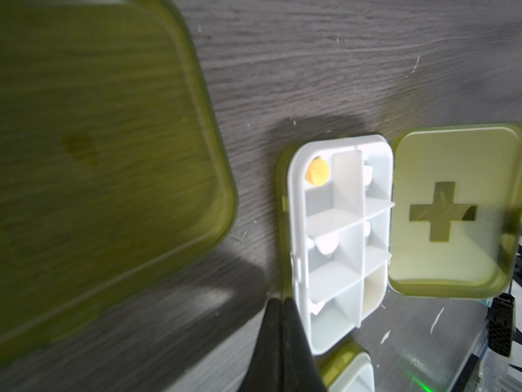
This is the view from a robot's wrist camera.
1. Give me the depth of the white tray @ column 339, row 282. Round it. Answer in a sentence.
From the viewpoint of this photo, the white tray @ column 339, row 282 is 9 cm away.
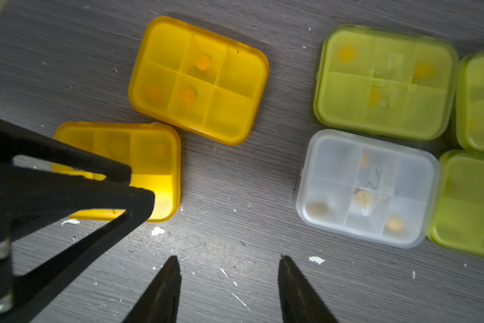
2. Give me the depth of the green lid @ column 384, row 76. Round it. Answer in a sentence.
From the viewpoint of this photo, the green lid @ column 384, row 76 is 15 cm away.
